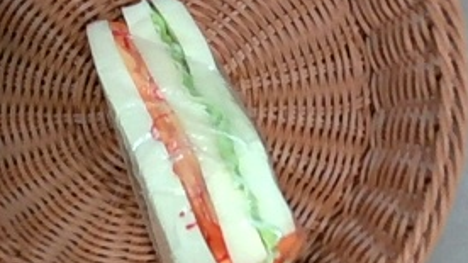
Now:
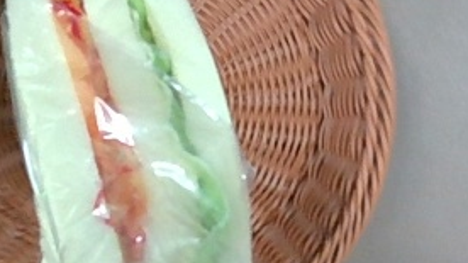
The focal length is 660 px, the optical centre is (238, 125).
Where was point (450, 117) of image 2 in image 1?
out of view
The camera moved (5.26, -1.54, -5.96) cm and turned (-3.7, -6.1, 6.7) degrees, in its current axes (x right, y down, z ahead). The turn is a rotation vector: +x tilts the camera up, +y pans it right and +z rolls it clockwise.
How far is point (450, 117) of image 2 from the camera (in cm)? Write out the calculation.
Same point in image 1: out of view, so can't triangulate
Depth by eye ≈ 39.7 cm
